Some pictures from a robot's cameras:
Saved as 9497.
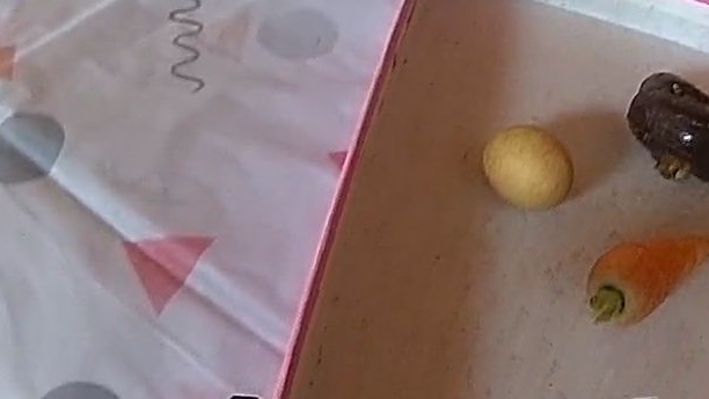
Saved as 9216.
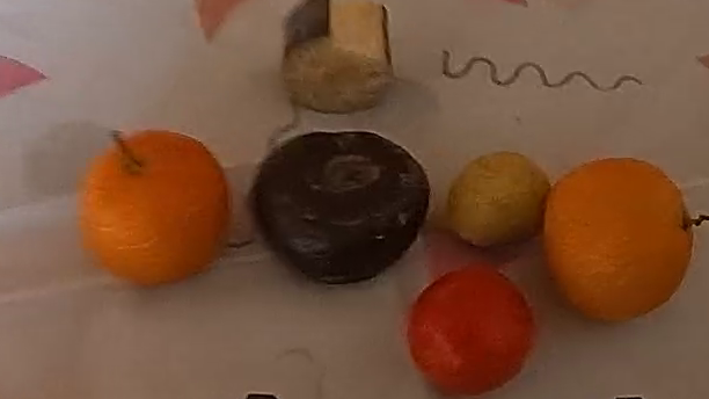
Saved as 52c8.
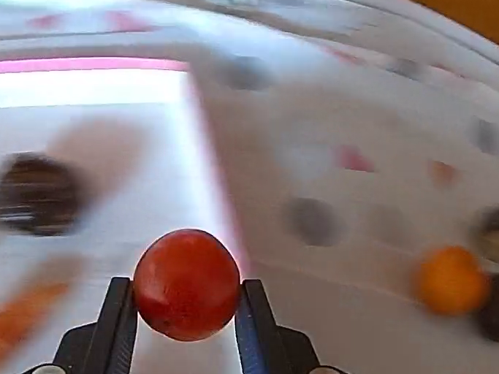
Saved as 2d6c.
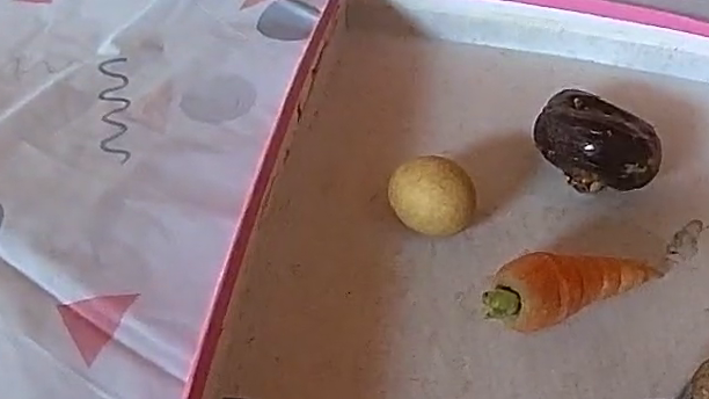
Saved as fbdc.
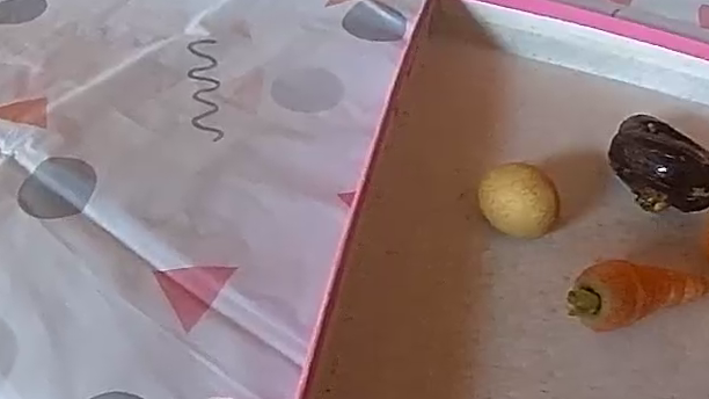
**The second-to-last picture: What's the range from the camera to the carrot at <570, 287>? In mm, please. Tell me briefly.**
Looks like 200 millimeters.

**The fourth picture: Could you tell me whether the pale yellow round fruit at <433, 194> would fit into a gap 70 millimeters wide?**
Yes

